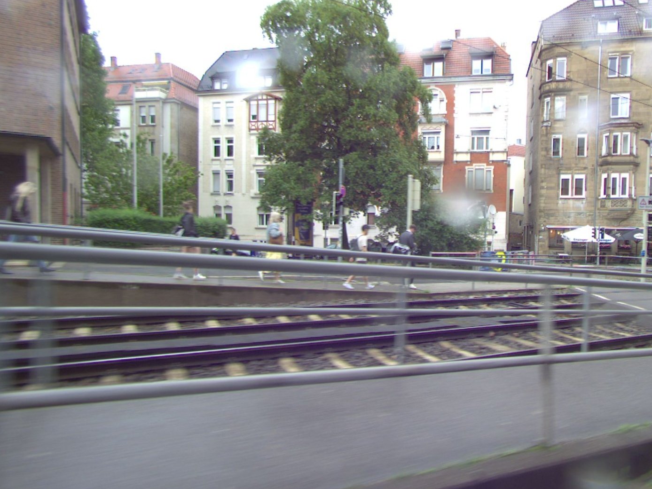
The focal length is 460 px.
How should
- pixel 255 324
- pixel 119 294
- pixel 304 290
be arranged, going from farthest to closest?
1. pixel 304 290
2. pixel 119 294
3. pixel 255 324

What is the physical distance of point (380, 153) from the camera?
22.1 meters

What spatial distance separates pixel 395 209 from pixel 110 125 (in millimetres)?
33324

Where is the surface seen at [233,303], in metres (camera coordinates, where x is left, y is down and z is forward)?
(1.89, 1.17, 9.93)

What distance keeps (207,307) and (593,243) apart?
3953 centimetres

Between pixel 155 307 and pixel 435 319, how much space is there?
5.37m

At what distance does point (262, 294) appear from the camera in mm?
10286

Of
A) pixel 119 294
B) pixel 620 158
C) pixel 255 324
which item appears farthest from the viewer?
pixel 620 158

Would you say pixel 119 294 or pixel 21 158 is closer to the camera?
pixel 119 294

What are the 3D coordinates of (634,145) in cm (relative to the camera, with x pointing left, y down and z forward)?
(-2691, -831, 3770)

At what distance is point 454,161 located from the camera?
140ft

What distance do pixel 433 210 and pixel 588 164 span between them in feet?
79.2

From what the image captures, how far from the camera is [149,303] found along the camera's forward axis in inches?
368

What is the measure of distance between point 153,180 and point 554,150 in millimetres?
38155

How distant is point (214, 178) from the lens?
51.1m

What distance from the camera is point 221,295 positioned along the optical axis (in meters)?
9.92

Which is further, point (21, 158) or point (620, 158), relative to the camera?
point (620, 158)

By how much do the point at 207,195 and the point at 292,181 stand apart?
30.3m

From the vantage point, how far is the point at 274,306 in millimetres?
9335

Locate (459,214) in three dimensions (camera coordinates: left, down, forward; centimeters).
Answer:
(-676, -146, 2290)

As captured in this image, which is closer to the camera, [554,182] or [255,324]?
[255,324]

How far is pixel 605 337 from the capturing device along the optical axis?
270 inches

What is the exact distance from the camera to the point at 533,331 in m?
7.92
